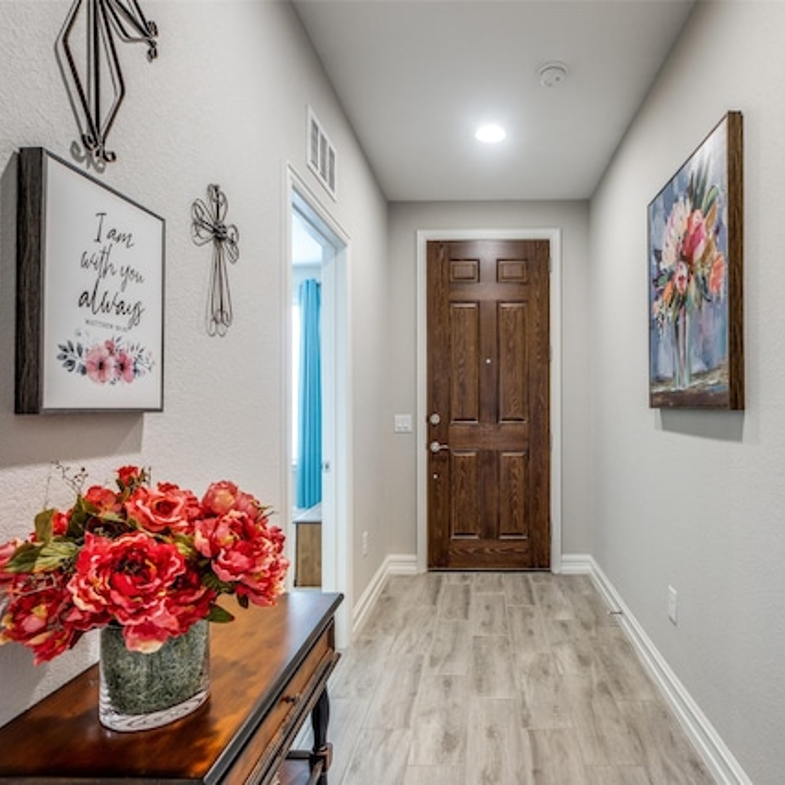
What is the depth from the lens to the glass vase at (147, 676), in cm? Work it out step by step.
Opposite edges: (98, 675), (209, 675)
Actual span across the line of sight: about 15.2 cm
Span in pixels = 209 - 98 = 111 px
Focal length: about 590 px
Depth = focal length * actual span / span in pixels = 590 * 15.2 / 111 = 80.8 cm
